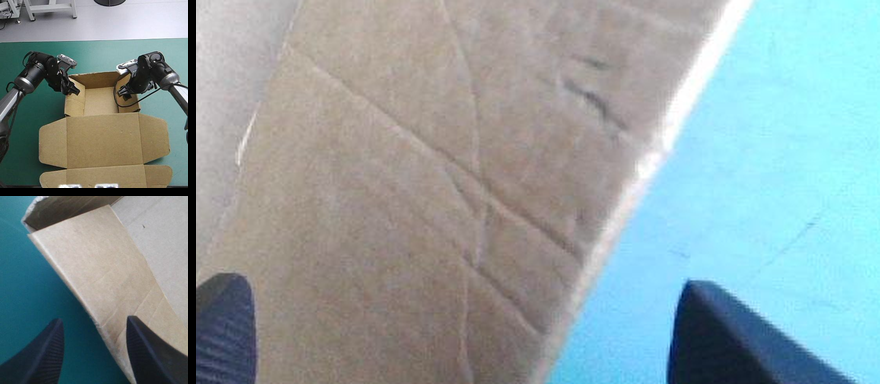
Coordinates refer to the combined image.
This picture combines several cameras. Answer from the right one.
How far does the teal-green cover at (822,85) sit to either side of the jaws in mm? 103mm right.
Give the vertical distance between the gripper's pointing direction and the teal-green cover at (822,85) in the hand-mounted camera view. Report lengths in mm. 14mm up.
